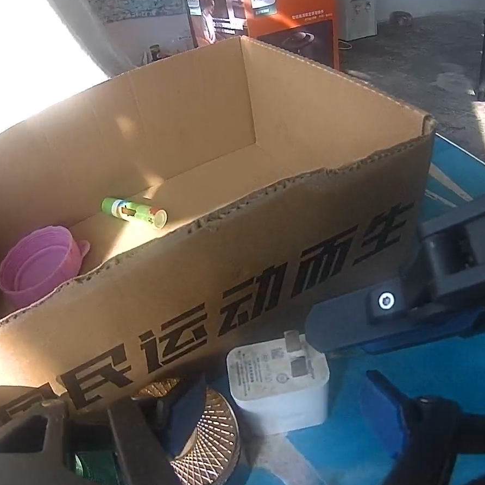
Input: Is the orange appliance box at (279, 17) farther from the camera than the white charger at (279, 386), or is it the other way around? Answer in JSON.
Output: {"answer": "orange appliance box"}
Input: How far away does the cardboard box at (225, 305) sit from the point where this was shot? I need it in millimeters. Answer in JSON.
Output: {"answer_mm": 186}
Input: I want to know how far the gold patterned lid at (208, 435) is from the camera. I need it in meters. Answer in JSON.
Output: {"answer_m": 0.163}
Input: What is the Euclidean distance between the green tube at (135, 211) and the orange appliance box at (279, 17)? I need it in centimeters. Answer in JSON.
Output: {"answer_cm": 126.9}
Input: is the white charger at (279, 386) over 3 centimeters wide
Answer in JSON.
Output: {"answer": true}
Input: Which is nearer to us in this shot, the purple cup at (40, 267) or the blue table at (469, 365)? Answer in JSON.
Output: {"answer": "blue table"}
